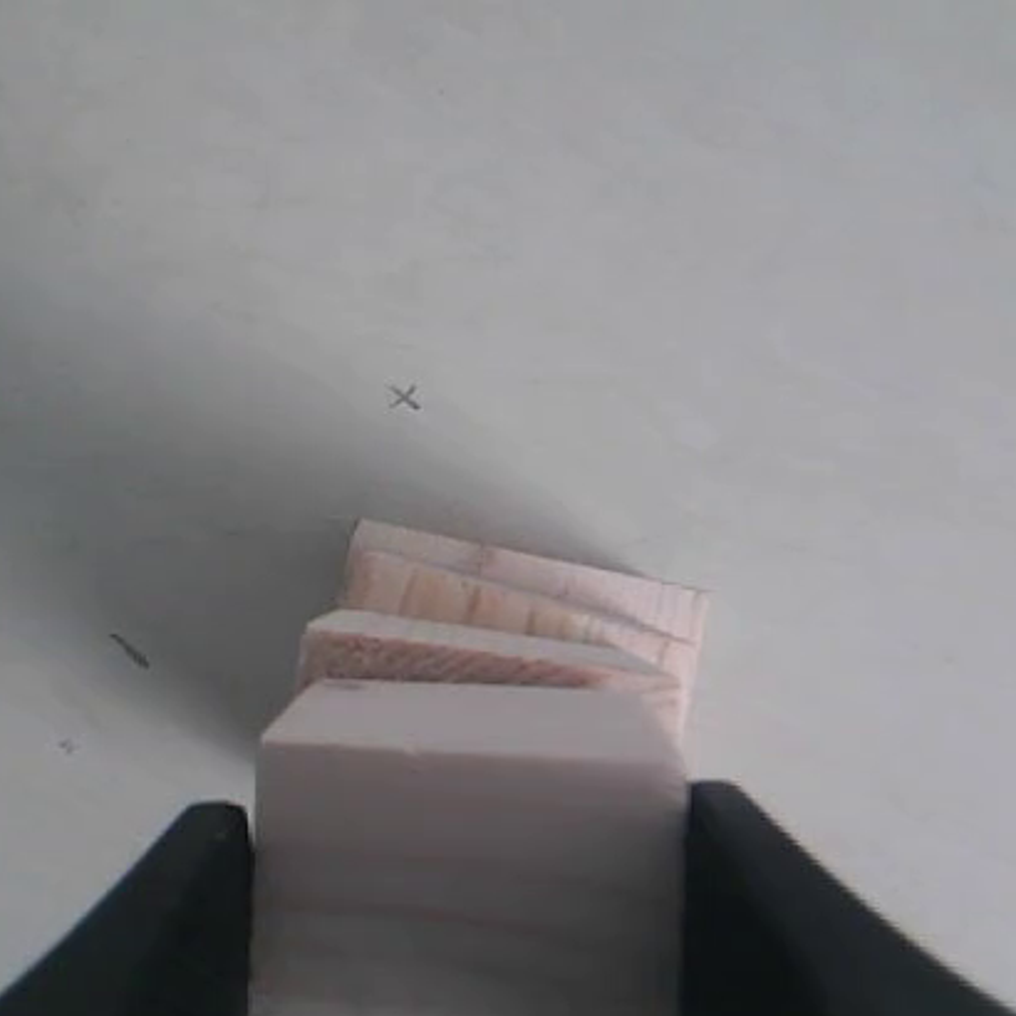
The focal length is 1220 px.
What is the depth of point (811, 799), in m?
0.34
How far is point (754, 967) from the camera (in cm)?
9.3
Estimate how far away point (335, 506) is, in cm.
34.7
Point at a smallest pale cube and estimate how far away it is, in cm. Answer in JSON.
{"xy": [469, 942], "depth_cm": 11.4}
